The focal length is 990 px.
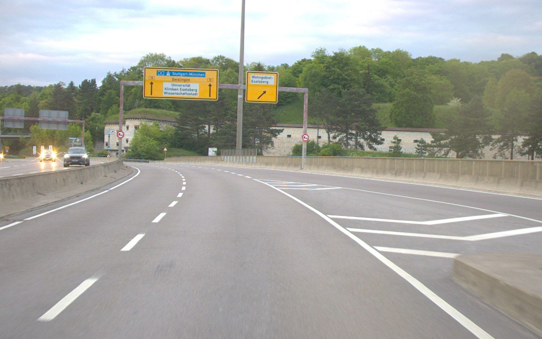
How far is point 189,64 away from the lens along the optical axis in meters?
76.9

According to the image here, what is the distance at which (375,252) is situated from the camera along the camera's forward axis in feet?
49.5

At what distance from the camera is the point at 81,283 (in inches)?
455

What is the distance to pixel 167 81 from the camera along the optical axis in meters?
76.8

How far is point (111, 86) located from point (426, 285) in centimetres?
6677

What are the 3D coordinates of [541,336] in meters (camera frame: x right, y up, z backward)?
(2.25, -1.38, -8.28)

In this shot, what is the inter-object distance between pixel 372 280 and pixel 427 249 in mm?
3885

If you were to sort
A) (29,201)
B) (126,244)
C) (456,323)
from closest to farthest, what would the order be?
(456,323)
(126,244)
(29,201)

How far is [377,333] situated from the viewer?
851 centimetres

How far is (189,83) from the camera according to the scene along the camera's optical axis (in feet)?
253

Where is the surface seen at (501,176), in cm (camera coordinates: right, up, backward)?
(917, -28, -3957)

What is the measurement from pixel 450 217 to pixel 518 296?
1394 cm

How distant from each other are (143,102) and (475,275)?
67.2 m

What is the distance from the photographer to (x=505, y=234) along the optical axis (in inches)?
728

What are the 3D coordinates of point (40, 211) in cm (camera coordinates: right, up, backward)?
(-568, -102, -2450)

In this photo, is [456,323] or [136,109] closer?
[456,323]

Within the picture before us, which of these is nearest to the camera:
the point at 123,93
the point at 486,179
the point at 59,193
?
the point at 59,193

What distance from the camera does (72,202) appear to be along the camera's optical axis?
94.4 feet

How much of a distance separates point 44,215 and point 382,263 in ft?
37.1

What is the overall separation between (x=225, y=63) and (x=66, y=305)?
2678 inches

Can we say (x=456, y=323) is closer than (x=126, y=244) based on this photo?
Yes

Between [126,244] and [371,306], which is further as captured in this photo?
[126,244]

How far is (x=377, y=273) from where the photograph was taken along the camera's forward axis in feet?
41.2
